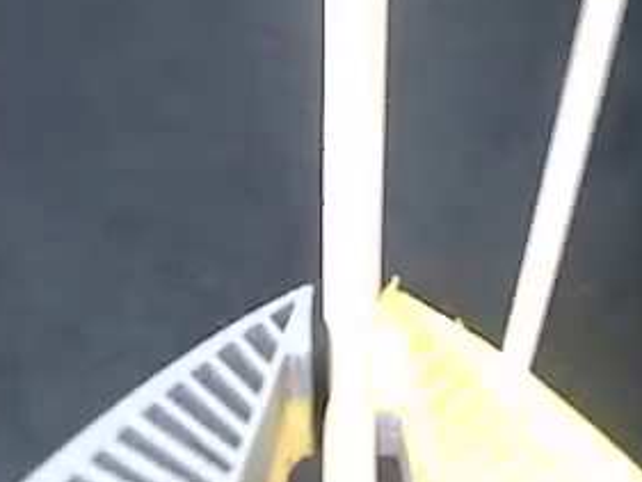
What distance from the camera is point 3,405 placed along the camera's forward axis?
0.27 m

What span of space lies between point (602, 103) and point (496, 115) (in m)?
0.03

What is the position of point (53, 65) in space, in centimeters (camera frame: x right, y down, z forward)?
(-7.2, -4.7, 28.2)

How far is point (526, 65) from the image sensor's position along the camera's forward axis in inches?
10.83

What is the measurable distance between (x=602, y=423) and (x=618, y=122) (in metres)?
0.08

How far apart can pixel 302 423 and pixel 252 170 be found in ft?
0.53

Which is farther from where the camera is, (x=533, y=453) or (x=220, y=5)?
(x=220, y=5)

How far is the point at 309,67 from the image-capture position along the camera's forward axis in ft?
0.91

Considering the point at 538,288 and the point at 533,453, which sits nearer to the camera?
the point at 533,453

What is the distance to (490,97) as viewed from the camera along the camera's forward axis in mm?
275

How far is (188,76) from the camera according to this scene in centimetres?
27.9

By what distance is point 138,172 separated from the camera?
0.910 feet

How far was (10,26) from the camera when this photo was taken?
283 mm

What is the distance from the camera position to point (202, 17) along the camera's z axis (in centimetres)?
28.1

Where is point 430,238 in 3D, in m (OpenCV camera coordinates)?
(0.029, -0.001, 0.272)

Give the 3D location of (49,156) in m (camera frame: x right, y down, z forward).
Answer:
(-0.072, -0.023, 0.279)

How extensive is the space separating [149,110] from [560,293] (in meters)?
0.12

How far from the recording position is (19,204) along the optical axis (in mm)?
278

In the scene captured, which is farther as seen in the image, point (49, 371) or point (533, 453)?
point (49, 371)

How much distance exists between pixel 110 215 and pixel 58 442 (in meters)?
0.06

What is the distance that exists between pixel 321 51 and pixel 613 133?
8.2 centimetres
